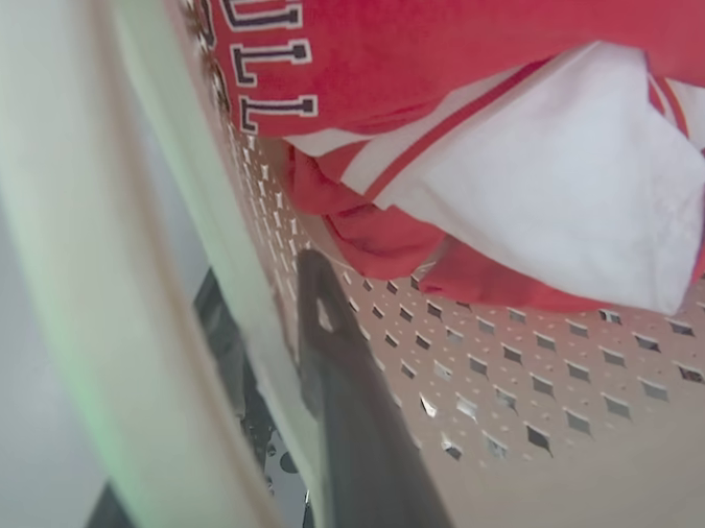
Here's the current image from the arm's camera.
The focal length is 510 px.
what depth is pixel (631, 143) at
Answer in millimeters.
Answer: Pixel (631, 143) lies at roughly 146mm from the camera.
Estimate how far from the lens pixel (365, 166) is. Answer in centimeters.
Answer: From where the picture was taken, pixel (365, 166) is about 15.4cm away.
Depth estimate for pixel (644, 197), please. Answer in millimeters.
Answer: From the viewpoint of this photo, pixel (644, 197) is 153mm away.
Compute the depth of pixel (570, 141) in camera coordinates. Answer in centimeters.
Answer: Relative to the camera, pixel (570, 141) sits at a depth of 14.3cm.
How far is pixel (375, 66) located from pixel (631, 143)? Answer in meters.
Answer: The distance from pixel (375, 66) to pixel (631, 143) is 0.074m.
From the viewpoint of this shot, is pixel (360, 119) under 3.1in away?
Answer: Nope
